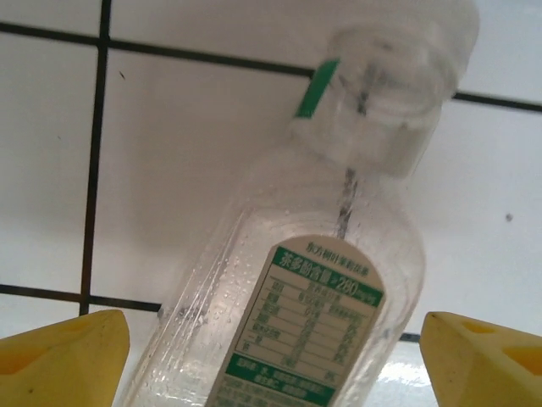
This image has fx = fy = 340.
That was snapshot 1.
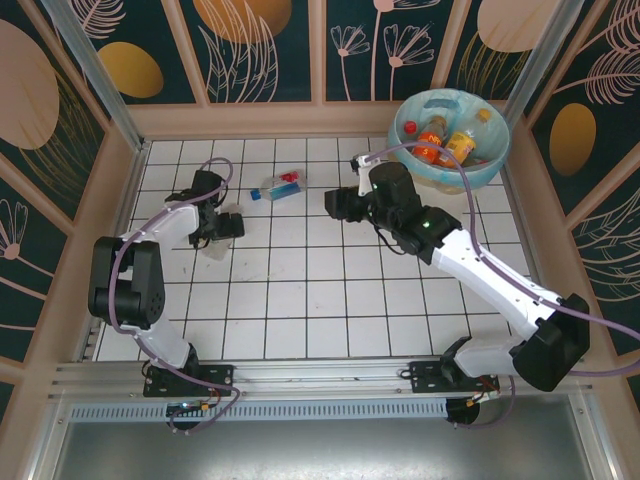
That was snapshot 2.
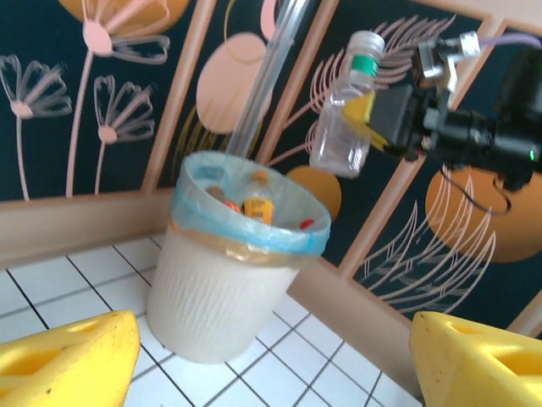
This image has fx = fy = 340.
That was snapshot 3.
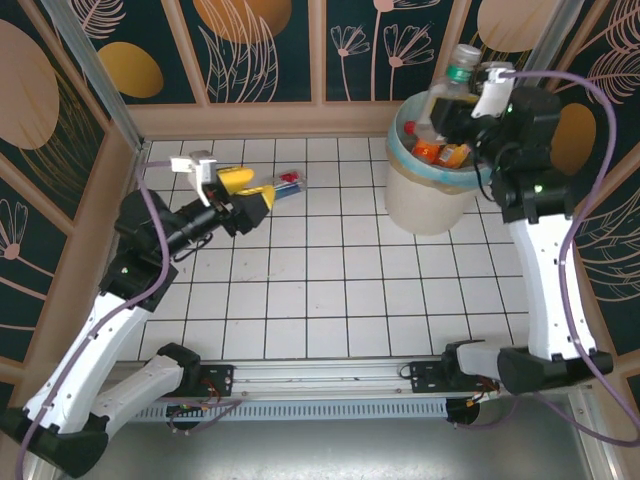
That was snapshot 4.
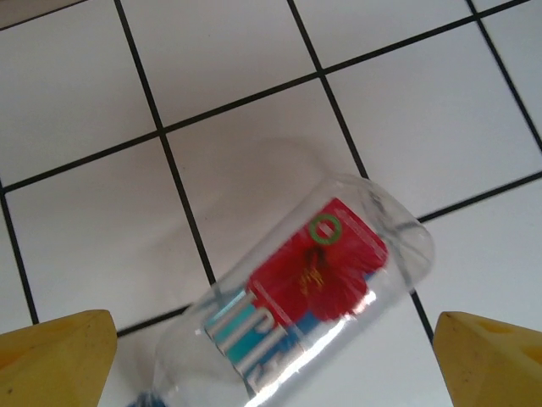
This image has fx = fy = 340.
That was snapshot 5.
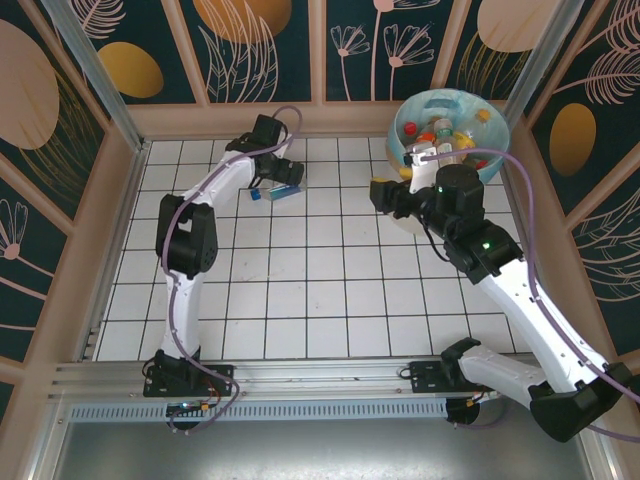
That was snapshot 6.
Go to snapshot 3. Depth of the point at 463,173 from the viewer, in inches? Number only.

26.6

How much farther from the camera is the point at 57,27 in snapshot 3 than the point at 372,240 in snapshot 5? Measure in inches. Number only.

13.8

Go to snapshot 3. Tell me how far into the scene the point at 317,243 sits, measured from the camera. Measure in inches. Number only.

19.5

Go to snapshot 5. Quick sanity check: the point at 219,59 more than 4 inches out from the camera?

yes

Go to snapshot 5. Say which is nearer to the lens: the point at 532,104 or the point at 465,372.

point at 465,372

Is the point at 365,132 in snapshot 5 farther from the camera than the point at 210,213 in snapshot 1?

yes

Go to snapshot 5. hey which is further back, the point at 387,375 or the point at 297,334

point at 387,375

